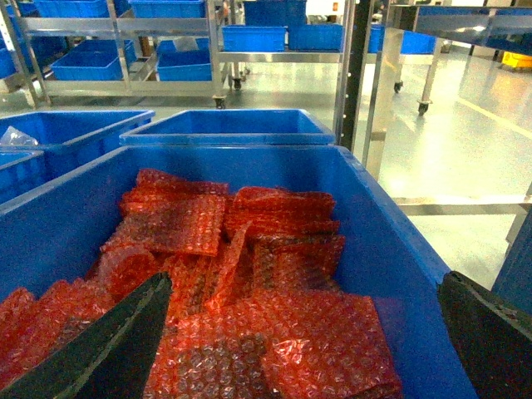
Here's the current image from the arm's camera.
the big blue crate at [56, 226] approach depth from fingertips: 0.201 meters
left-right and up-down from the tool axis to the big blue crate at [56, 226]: left by 0.232 meters, down by 0.117 meters
